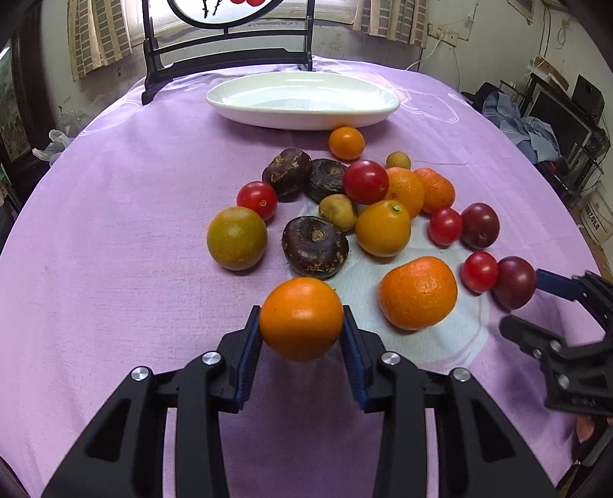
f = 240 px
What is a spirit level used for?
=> It is used to check whether a surface is level or upright.
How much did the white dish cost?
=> I can't tell the price of the dish from a photo.
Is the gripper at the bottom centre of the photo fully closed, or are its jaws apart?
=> Its jaws are apart, with an orange fruit between their tips.
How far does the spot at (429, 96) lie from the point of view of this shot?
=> ~40.1 cm
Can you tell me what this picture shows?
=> It shows black grippers at a table with a purple cloth, where oranges, small red and green fruits and dark wrinkled pieces lie in front of a white oval dish.
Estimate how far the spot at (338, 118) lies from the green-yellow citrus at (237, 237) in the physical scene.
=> ~15.3 cm
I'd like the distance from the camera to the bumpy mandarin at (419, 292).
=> ~10.9 cm
